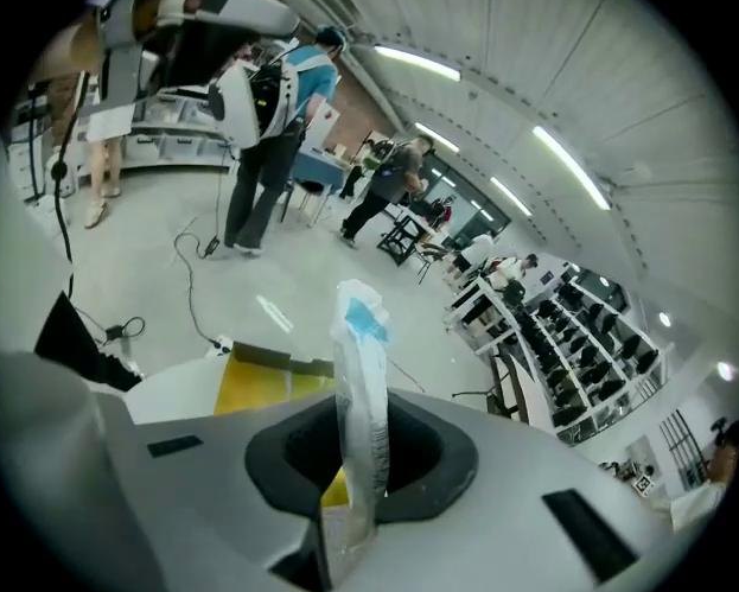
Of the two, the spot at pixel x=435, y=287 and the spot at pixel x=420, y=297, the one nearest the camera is the spot at pixel x=420, y=297.
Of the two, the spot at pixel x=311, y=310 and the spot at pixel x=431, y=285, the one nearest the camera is the spot at pixel x=311, y=310.
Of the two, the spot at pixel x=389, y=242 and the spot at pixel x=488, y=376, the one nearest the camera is the spot at pixel x=488, y=376.
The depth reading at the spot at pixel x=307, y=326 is 1.2 m.
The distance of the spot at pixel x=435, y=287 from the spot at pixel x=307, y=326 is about 2.7 m.
